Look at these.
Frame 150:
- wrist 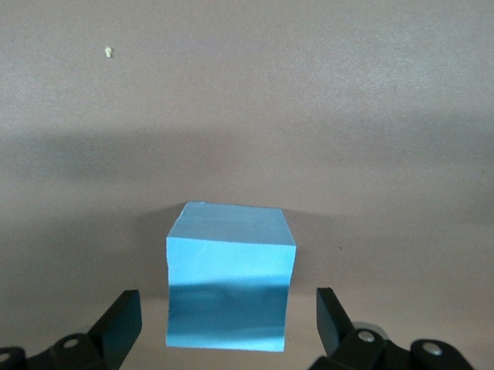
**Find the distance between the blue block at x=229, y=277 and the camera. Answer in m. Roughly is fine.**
The depth is 0.14 meters.

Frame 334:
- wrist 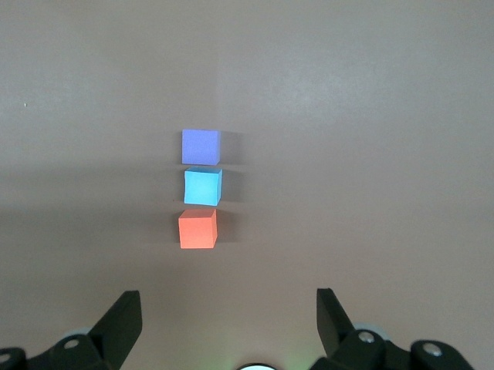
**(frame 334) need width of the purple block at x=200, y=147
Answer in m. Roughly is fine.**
0.07 meters

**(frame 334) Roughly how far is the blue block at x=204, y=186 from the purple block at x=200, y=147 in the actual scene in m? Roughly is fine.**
About 0.07 meters.

